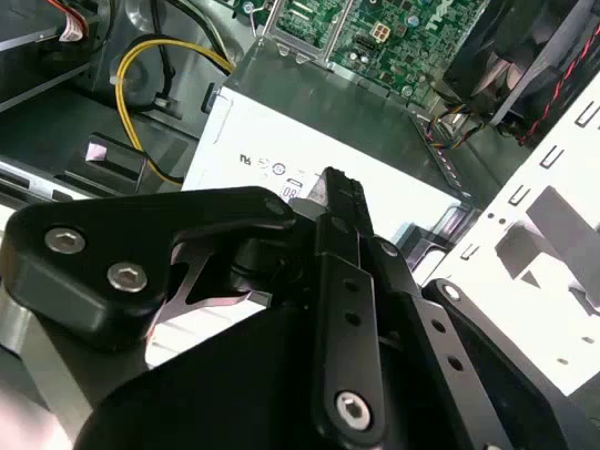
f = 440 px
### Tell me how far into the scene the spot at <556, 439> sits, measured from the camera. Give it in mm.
Approximately 82 mm

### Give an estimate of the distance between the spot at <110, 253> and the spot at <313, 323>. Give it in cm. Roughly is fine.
Approximately 4 cm

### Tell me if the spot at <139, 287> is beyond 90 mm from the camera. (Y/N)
N

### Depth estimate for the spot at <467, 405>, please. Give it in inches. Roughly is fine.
Approximately 3 in

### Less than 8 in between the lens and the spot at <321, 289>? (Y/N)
Y

